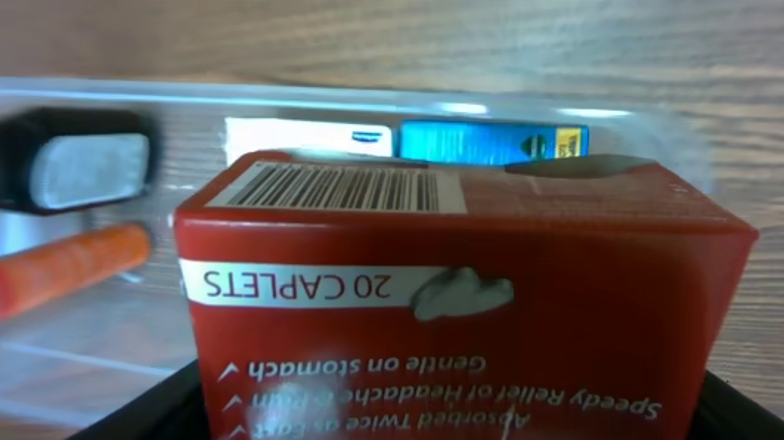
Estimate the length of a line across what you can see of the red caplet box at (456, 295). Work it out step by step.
Actual size ≈ 6.3 cm
Edge pixels: (187, 295), (731, 297)
Size in the image = √((731 − 187)² + (297 − 295)²) = 544 px
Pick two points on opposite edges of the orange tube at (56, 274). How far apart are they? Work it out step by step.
Actual size ≈ 2.5 cm
Edge pixels: (46, 246), (64, 295)
Size in the image = √((64 − 46)² + (295 − 246)²) = 52 px
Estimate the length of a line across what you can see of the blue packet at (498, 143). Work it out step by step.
Actual size ≈ 8.0 cm
Edge pixels: (400, 140), (587, 146)
Size in the image = √((587 − 400)² + (146 − 140)²) = 187 px
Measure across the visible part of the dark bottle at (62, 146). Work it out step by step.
Actual size ≈ 4.9 cm
Edge pixels: (62, 108), (62, 211)
Size in the image = 211 − 108 = 103 px
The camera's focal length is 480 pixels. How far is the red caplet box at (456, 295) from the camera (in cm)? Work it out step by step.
Depth = focal length × actual size ÷ size in the image = 480 × 6.3 ÷ 544 = 5.6 cm
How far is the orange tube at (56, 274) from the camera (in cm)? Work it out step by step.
Depth = focal length × actual size ÷ size in the image = 480 × 2.5 ÷ 52 = 23.1 cm
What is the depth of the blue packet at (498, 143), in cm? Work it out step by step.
Depth = focal length × actual size ÷ size in the image = 480 × 8.0 ÷ 187 = 20.5 cm
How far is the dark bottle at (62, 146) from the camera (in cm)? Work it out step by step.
Depth = focal length × actual size ÷ size in the image = 480 × 4.9 ÷ 103 = 22.8 cm
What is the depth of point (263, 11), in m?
0.256
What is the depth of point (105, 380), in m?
0.304
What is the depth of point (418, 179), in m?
0.063
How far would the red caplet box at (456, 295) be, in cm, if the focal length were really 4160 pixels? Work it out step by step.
Depth = focal length × actual size ÷ size in the image = 4160 × 6.3 ÷ 544 = 48.2 cm
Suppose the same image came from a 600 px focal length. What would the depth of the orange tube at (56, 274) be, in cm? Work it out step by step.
Depth = focal length × actual size ÷ size in the image = 600 × 2.5 ÷ 52 = 28.8 cm
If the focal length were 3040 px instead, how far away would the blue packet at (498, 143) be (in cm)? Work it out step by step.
Depth = focal length × actual size ÷ size in the image = 3040 × 8.0 ÷ 187 = 130.1 cm
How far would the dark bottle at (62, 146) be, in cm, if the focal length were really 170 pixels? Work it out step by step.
Depth = focal length × actual size ÷ size in the image = 170 × 4.9 ÷ 103 = 8.1 cm
